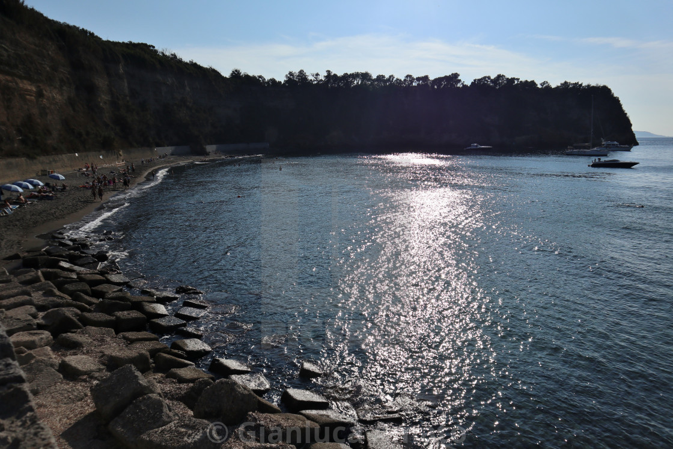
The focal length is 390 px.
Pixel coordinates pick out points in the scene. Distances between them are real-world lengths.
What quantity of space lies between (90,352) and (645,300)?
76.8ft

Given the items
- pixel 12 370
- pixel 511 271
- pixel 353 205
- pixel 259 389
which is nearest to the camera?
pixel 12 370

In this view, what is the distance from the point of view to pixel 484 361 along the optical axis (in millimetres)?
13961

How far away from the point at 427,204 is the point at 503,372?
3191 centimetres

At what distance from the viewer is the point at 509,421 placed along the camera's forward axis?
11000 mm

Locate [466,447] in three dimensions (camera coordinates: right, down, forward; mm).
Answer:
(3324, 5696, 10016)

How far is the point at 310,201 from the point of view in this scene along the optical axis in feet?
148

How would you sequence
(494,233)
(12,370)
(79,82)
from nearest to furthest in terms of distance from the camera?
(12,370), (494,233), (79,82)

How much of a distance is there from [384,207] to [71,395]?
35564 mm

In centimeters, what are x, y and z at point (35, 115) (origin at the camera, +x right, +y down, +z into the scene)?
(-4129, -1493, 5381)

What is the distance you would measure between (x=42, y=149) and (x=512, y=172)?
7597 centimetres

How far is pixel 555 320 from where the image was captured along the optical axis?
17.0 meters

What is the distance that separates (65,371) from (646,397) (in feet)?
54.7

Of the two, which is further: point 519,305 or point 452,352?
point 519,305

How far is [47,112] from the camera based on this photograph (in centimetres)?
5703

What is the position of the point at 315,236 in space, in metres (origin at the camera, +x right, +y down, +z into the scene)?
(-1.60, 0.93, 30.33)

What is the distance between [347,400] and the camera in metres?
11.6

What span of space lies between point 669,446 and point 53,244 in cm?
3127

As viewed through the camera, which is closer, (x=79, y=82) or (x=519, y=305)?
(x=519, y=305)

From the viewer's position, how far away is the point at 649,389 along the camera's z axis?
12453 millimetres

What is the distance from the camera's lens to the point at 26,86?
53938 millimetres

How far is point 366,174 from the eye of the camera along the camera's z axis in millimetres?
72062
